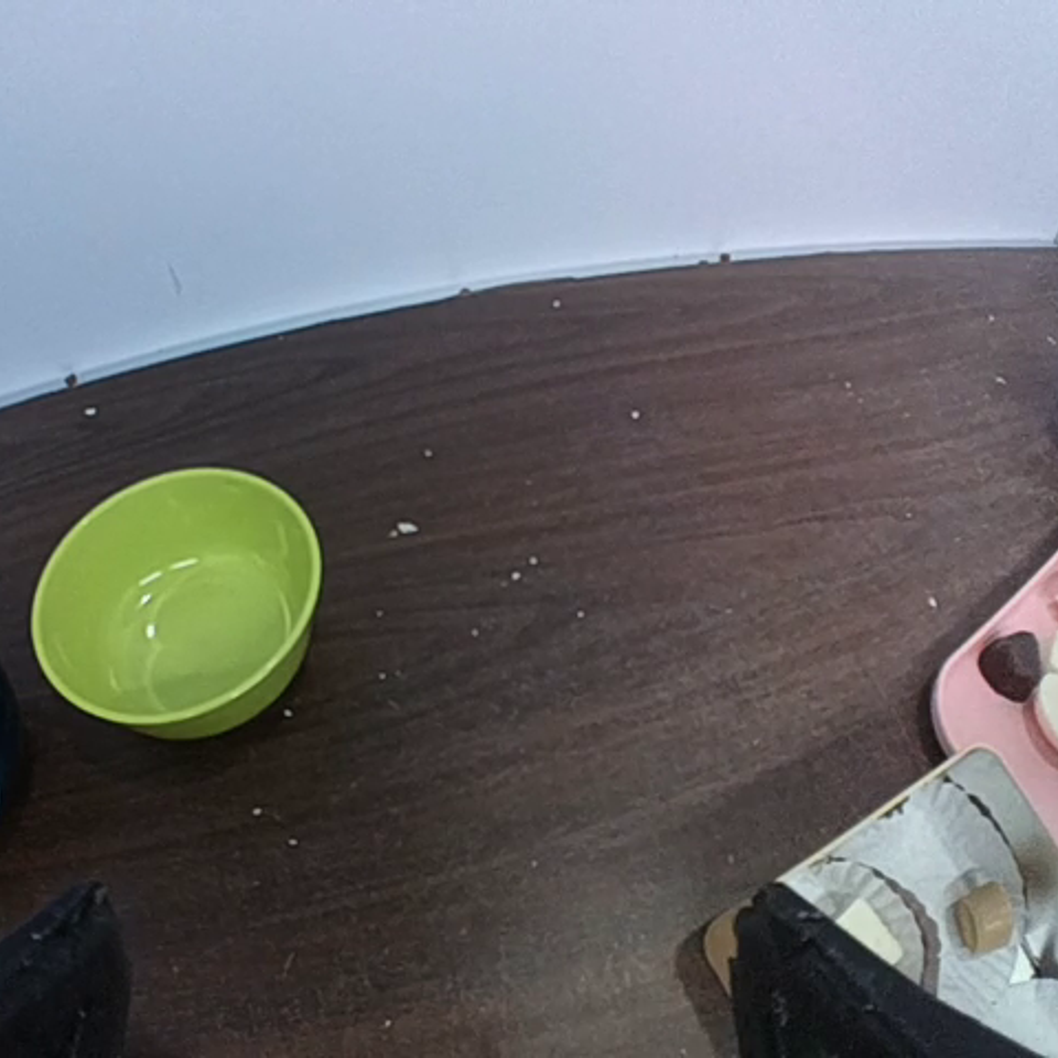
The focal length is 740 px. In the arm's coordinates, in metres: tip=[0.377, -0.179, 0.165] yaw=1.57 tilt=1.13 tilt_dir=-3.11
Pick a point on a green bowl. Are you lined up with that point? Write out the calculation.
Green bowl: at (179, 594)
Going straight down, the gripper lands at: (457, 1015)
Gap right in the image ~ -0.114 m
Gap up in the image ~ 0.161 m
Image right, in the arm's axes = (cos(yaw), sin(yaw)) = (cos(1.57), sin(1.57)) = (0.001, 1.000)
Image up, in the arm's axes = (-sin(yaw), cos(yaw)) = (-1.000, 0.001)
Move = gap right * image right + gap up * image up = -0.114 * (0.001, 1.000) + 0.161 * (-1.000, 0.001) = (-0.161, -0.114) m
Target = tip + move = (0.377, -0.179) + (-0.161, -0.114) = (0.216, -0.293) m
Length of the move = sqrt((-0.161)**2 + (-0.114)**2) = 0.197 m
Lined up (within 0.02 m)? 0.197 >= 0.02, so no
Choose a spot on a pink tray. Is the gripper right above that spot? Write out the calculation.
Pink tray: at (973, 715)
Going straight down, the gripper lands at: (457, 1015)
Gap right in the image ~ 0.224 m
Gap up in the image ~ 0.090 m
Image right, in the arm's axes = (cos(yaw), sin(yaw)) = (cos(1.57), sin(1.57)) = (0.001, 1.000)
Image up, in the arm's axes = (-sin(yaw), cos(yaw)) = (-1.000, 0.001)
Move = gap right * image right + gap up * image up = 0.224 * (0.001, 1.000) + 0.090 * (-1.000, 0.001) = (-0.090, 0.224) m
Target = tip + move = (0.377, -0.179) + (-0.090, 0.224) = (0.287, 0.045) m
Length of the move = sqrt((-0.090)**2 + 0.224**2) = 0.241 m
Lined up (within 0.02 m)? 0.241 >= 0.02, so no
